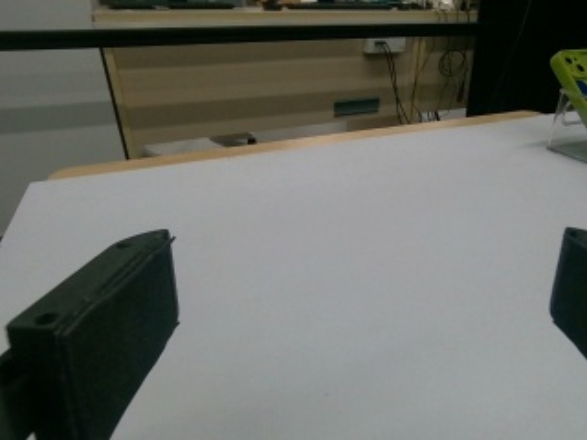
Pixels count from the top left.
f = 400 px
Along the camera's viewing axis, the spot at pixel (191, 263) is 0.287m out.
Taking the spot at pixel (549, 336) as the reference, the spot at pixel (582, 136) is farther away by 0.225m.
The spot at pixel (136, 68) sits 1.336m from the camera.
